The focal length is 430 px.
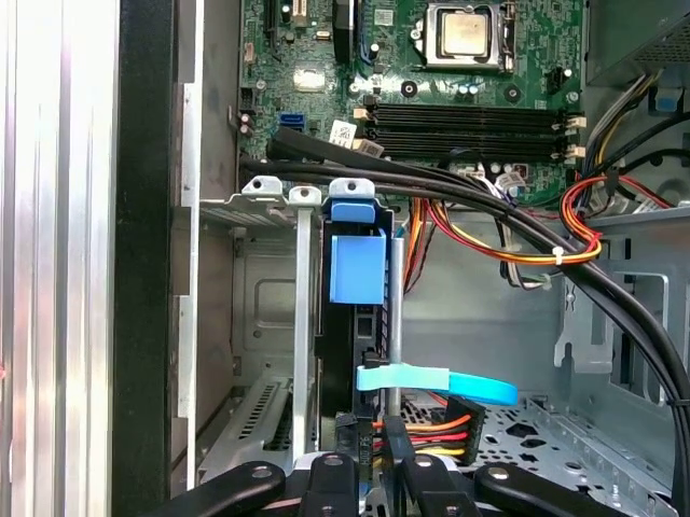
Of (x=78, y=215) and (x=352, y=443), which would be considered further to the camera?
(x=78, y=215)

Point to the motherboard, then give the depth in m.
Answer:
(432, 65), 0.299 m

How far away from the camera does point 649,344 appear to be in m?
0.202

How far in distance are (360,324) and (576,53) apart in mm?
275

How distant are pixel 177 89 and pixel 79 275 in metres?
0.230

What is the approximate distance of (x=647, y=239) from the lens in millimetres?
238

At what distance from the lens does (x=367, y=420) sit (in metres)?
0.165

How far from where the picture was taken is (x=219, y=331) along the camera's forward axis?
272mm

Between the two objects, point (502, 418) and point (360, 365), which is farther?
point (502, 418)

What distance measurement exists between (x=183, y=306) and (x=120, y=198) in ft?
0.140

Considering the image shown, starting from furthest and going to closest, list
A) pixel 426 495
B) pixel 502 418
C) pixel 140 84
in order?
pixel 502 418 > pixel 140 84 > pixel 426 495

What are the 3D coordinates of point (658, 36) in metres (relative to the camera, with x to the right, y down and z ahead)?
(0.183, -0.133, 0.247)

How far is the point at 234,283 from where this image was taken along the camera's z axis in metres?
0.314

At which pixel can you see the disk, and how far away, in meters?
[354, 323], 0.169 meters

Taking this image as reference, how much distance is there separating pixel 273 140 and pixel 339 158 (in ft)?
0.138

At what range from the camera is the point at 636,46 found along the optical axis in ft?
0.863

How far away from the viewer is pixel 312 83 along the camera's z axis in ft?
0.987

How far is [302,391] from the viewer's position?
0.168 m

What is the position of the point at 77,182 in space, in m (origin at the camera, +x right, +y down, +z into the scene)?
(-0.201, -0.060, 0.316)
